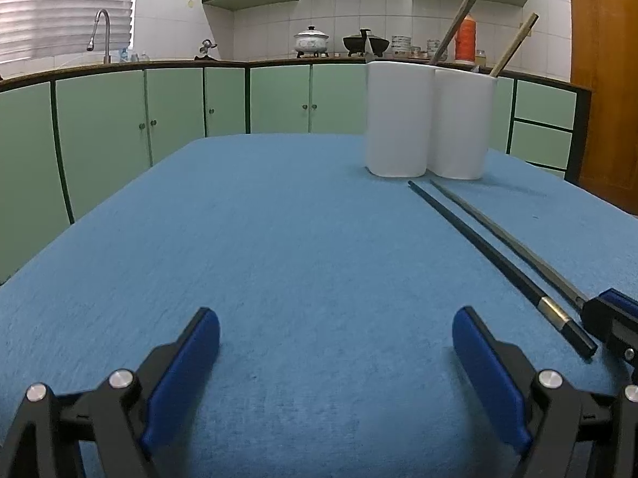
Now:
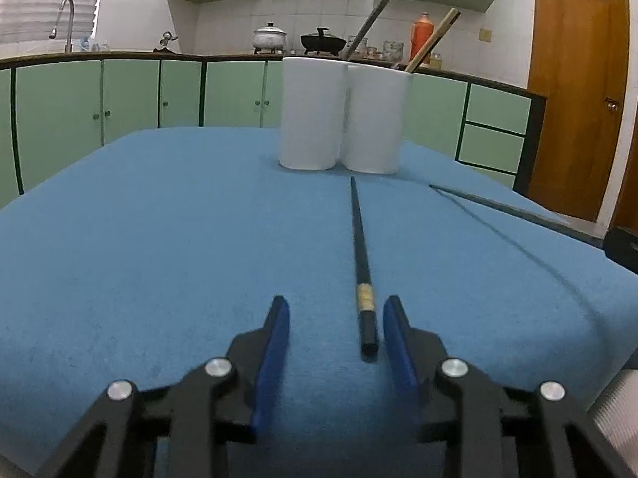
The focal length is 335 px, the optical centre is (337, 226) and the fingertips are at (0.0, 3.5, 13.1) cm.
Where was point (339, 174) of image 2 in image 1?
[429, 181]
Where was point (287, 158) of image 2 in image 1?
[375, 166]
